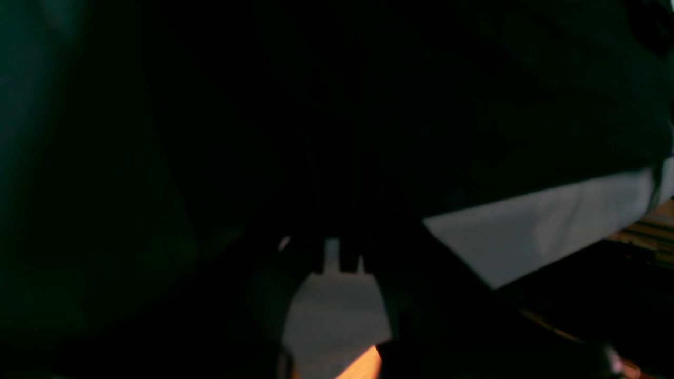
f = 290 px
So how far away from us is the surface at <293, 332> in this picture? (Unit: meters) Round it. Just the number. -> 0.12
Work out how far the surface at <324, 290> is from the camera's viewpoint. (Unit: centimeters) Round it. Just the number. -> 13
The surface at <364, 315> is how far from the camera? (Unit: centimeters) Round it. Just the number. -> 14
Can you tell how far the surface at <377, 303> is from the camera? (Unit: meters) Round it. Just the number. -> 0.14
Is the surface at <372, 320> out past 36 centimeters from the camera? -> no
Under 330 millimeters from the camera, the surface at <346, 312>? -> yes
